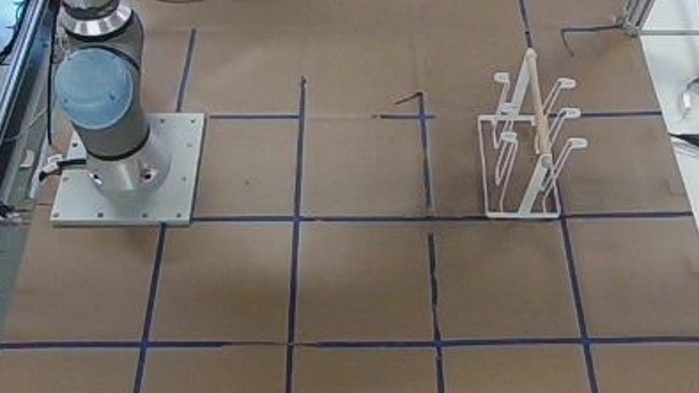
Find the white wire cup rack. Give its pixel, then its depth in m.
(521, 163), 1.225 m
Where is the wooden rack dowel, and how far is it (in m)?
(545, 161), 1.029 m
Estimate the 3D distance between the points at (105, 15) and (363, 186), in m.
0.52
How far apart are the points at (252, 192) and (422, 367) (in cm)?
45.4
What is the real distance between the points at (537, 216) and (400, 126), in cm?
31.9
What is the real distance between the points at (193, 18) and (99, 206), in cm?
50.9
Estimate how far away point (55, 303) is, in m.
1.10
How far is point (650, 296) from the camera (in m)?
1.09
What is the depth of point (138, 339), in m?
1.07
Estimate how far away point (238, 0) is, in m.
1.46
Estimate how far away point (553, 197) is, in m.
1.19
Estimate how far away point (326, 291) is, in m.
1.11
